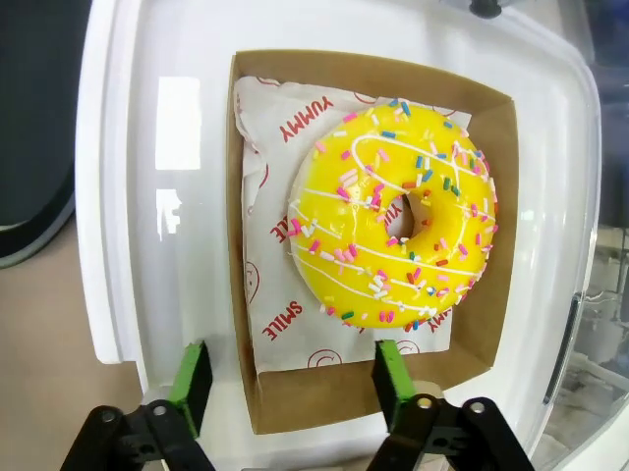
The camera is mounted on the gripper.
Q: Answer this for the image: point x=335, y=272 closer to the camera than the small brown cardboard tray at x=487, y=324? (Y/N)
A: Y
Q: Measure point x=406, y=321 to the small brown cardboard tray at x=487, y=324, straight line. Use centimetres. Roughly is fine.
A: 6
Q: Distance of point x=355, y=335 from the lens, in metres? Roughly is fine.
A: 0.17
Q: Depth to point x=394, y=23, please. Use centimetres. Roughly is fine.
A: 15
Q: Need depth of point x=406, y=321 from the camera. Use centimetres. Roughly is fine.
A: 14
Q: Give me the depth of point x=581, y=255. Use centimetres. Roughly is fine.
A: 21
